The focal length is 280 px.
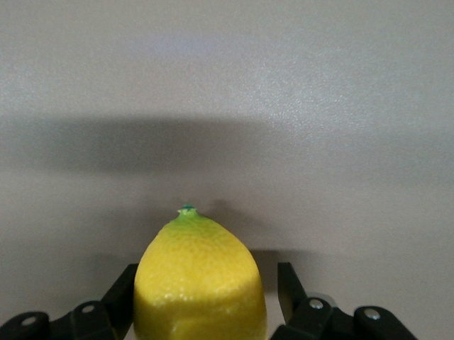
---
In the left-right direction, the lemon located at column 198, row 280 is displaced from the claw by 2 mm to the left.
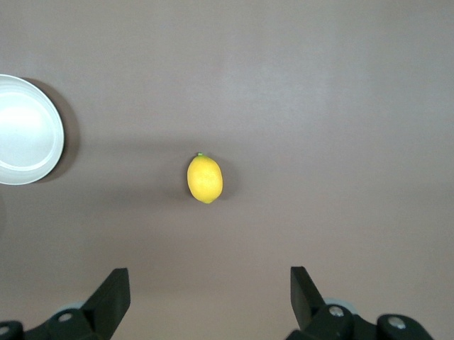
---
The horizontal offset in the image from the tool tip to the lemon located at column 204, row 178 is 28 mm to the left.
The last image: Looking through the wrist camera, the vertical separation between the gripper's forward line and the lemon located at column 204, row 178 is 9 mm up.
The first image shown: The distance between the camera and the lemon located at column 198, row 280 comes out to 110 mm.
